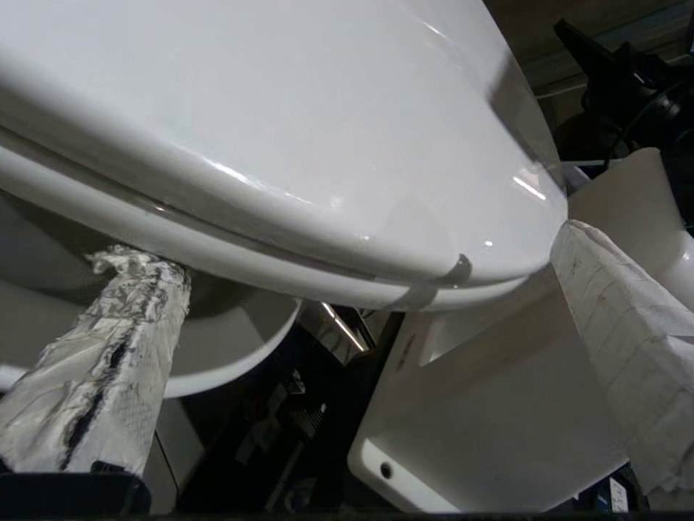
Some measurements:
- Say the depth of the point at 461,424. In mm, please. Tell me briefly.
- Seen from the camera, the point at 461,424 lies at a depth of 297 millimetres.
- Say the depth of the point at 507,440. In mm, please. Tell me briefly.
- Seen from the camera, the point at 507,440 lies at a depth of 293 millimetres.
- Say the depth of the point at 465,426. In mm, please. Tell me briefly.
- Seen from the camera, the point at 465,426 lies at a depth of 298 millimetres.
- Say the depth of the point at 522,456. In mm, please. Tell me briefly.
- Seen from the camera, the point at 522,456 lies at a depth of 297 millimetres.
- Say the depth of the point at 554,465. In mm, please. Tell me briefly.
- Seen from the camera, the point at 554,465 lies at a depth of 293 millimetres.
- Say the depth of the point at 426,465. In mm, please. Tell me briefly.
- Seen from the camera, the point at 426,465 lies at a depth of 329 millimetres.
